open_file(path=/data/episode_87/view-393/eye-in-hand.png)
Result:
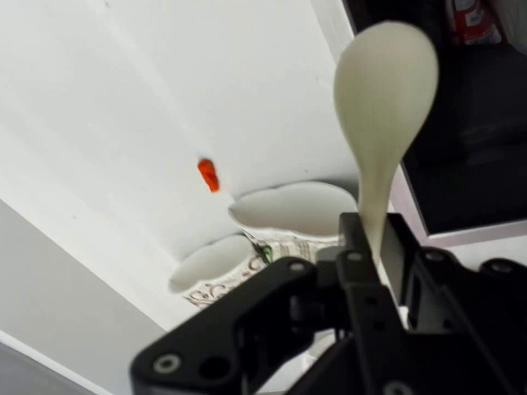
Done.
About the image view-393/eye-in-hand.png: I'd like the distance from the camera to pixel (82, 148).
34.2 cm
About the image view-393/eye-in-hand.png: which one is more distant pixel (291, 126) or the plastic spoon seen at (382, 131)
Pixel (291, 126)
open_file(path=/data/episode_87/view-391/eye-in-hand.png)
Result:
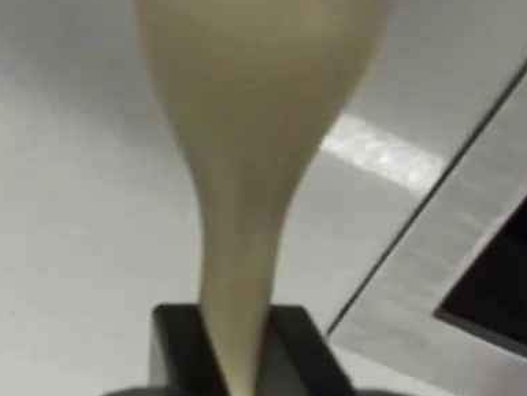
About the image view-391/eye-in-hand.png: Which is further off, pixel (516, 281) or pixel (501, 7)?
Pixel (516, 281)
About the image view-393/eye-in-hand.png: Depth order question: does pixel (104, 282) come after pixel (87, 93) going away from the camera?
Yes
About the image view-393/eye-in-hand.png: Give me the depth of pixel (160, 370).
8.4 cm
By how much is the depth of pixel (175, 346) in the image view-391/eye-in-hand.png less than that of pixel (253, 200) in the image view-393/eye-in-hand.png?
17.8 cm
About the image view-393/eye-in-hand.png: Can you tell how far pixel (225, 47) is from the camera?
25.1 cm
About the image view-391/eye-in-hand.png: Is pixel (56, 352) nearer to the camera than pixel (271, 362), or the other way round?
Pixel (271, 362)
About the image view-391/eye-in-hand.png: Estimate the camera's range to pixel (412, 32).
20.5 cm
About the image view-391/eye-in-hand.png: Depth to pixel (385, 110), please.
21.2 cm
